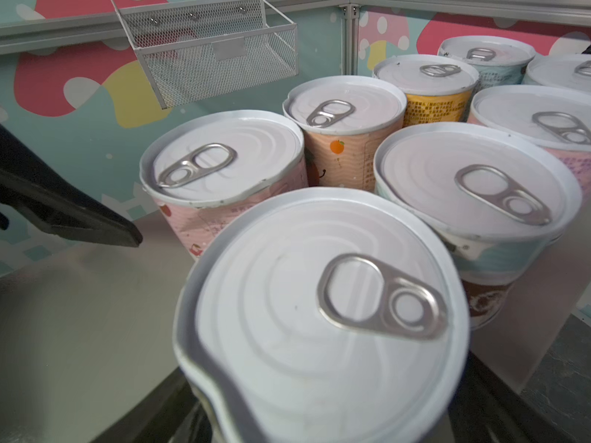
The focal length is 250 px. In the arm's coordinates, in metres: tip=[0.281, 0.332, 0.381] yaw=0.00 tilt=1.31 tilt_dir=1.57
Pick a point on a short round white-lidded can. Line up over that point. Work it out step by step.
Short round white-lidded can: pixel (322, 322)
Going straight down, the gripper lands at: (329, 353)
Offset right in the picture ≈ -0.001 m
Offset up in the picture ≈ -0.007 m, after correcting for the viewing angle (in raw pixels, the point is above the landing spot)
Picture right, in the arm's axes = (cos(yaw), sin(yaw)) = (cos(0.00), sin(0.00)) = (1.000, 0.000)
Picture up, in the arm's axes = (-sin(yaw), cos(yaw)) = (0.000, 1.000)
Move = offset right × picture right + offset up × picture up = -0.001 × (1.000, 0.000) + (-0.007) × (0.000, 1.000) = (-0.001, -0.007) m
Target = tip + move = (0.281, 0.332) + (-0.001, -0.007) = (0.280, 0.325) m
Length of the move = √((-0.001)² + (-0.007)²) = 0.007 m
Already lined up (within 0.02 m)? 0.007 < 0.02, so yes
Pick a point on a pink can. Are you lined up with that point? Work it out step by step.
Pink can: pixel (588, 131)
Going straight down, the gripper lands at: (329, 353)
Offset right in the picture ≈ 0.124 m
Offset up in the picture ≈ 0.072 m
Picture right, in the arm's axes = (cos(yaw), sin(yaw)) = (cos(0.00), sin(0.00)) = (1.000, 0.000)
Picture up, in the arm's axes = (-sin(yaw), cos(yaw)) = (0.000, 1.000)
Move = offset right × picture right + offset up × picture up = 0.124 × (1.000, 0.000) + 0.072 × (0.000, 1.000) = (0.124, 0.072) m
Target = tip + move = (0.281, 0.332) + (0.124, 0.072) = (0.405, 0.404) m
Length of the move = √(0.124² + 0.072²) = 0.143 m
Lined up (within 0.02 m)? 0.143 ≥ 0.02, so no
